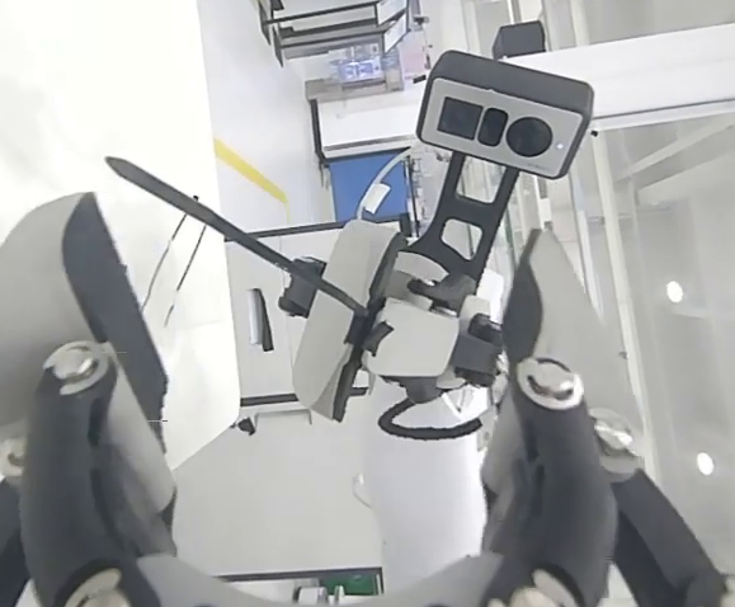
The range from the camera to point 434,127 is 0.2 m.
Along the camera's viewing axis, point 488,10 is 3.9 m out.
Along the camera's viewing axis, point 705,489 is 4.2 m out.
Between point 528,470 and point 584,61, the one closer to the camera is point 528,470.
